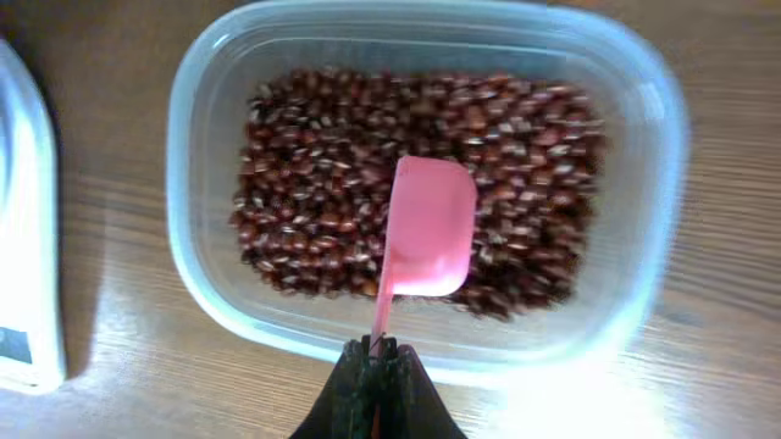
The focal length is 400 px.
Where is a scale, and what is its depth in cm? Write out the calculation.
Pixel: (31, 331)
Endpoints: (32, 81), (32, 393)
Size in pixels = 393 - 81 = 312 px
True size: about 18.8 cm
Distance = focal length * true size / size in pixels = 400 * 18.8 / 312 = 24.1 cm
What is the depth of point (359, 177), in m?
0.155
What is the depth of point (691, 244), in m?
0.178
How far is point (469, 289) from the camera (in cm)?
15.8
